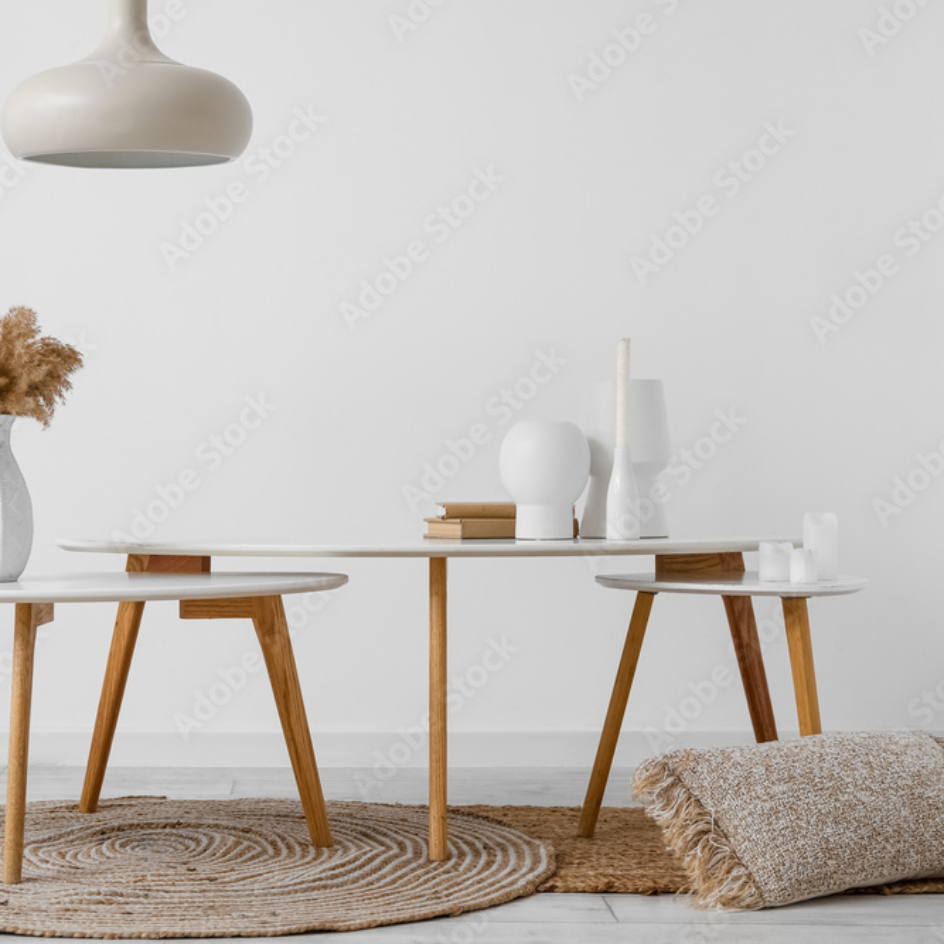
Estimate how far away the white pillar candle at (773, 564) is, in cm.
243.4
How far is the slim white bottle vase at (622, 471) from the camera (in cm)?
248.0
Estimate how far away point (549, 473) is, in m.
2.455
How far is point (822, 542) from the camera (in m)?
2.459
